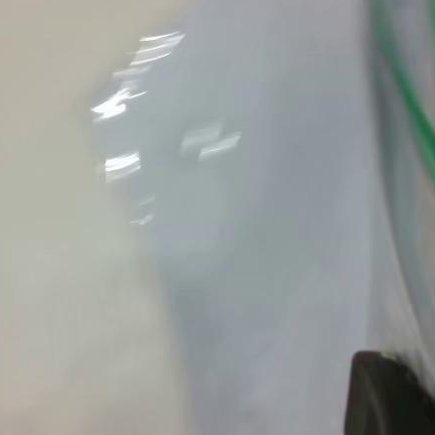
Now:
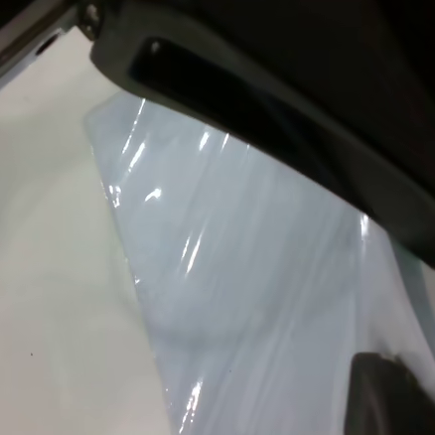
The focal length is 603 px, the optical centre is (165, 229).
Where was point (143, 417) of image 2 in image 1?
out of view
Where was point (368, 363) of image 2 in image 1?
on the gripper
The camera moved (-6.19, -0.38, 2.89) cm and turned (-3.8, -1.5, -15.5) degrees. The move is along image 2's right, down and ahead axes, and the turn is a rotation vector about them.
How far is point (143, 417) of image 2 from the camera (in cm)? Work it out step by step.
In image 1: out of view, so can't triangulate
Depth ≈ 32.7 cm
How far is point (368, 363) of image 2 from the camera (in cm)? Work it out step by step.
In image 1: it moves with the camera, so can't triangulate
Depth ≈ 11.7 cm
